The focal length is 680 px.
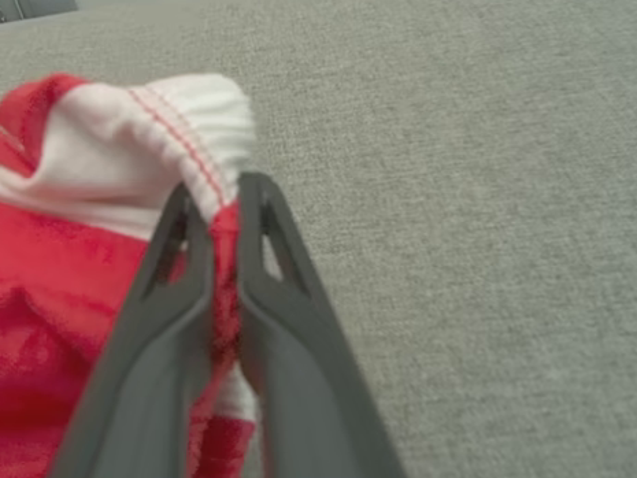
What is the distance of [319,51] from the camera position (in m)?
0.230

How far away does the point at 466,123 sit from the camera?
0.650ft

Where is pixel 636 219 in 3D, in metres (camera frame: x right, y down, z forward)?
(0.073, -0.005, 0.172)

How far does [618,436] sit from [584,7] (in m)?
0.163

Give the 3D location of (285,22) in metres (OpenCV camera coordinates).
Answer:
(-0.012, -0.081, 0.249)

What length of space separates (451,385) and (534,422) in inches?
0.61

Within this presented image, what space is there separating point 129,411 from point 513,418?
0.091 metres

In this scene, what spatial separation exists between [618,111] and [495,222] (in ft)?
0.192

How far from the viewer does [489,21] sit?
24.1cm

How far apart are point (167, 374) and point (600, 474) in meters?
0.091

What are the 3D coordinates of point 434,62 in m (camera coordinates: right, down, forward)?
(0.037, -0.057, 0.221)

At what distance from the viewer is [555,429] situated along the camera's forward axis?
0.452ft

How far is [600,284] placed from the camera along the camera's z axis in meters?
0.159

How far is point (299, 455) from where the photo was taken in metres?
0.065

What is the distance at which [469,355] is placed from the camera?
0.147 metres

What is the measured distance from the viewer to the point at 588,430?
13.7 centimetres

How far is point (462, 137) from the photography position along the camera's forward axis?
0.635 feet

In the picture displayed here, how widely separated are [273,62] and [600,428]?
0.144 m
